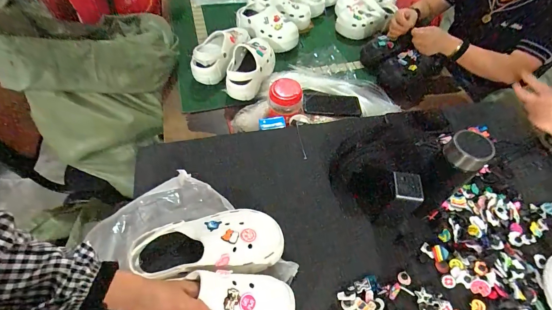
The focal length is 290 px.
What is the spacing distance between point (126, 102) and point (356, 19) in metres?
0.82

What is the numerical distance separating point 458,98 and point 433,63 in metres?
0.14

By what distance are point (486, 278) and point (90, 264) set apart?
635 mm

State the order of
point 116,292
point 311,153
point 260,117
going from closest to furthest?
point 116,292 < point 311,153 < point 260,117

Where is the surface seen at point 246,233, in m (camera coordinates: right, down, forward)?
(-0.047, 0.127, 0.475)

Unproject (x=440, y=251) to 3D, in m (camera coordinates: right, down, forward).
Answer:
(0.309, 0.182, 0.551)

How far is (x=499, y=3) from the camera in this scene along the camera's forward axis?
3.037 feet

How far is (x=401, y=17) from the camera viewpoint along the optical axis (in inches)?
35.72

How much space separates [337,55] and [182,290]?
87.6 centimetres

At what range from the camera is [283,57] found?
101.5 cm

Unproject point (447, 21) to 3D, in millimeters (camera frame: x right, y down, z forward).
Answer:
(661, -512, 1129)

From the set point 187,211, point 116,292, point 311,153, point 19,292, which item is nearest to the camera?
point 19,292

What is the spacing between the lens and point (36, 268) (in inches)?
13.42

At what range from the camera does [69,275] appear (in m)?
0.36

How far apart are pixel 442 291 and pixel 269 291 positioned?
31.3 cm

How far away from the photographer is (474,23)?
1.04 metres

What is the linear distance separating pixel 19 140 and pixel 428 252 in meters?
1.15

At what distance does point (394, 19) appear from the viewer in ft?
3.04

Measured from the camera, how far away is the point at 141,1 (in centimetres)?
123.1

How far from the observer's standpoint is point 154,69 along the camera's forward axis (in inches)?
30.49

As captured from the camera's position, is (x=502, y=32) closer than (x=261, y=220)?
No

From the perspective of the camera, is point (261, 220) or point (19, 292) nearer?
point (19, 292)

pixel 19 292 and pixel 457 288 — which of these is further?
pixel 457 288
